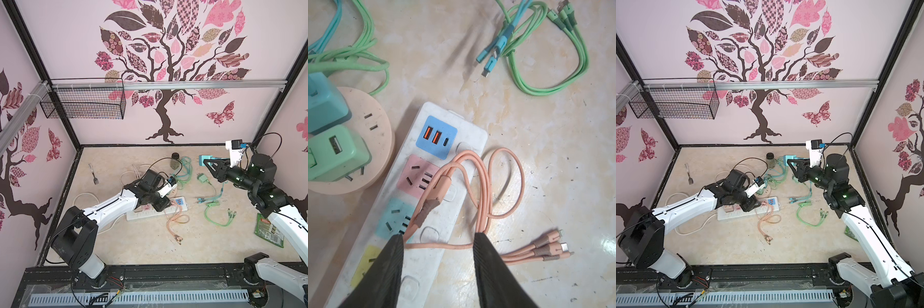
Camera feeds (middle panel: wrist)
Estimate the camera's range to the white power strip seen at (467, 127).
7.2 inches
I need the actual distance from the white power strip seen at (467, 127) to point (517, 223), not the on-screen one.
4.8 inches
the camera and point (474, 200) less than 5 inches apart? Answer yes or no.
no
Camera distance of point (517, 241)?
8.4 inches
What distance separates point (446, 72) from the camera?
8.6 inches
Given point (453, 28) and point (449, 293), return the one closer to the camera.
point (449, 293)
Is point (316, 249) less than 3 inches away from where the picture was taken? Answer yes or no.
no
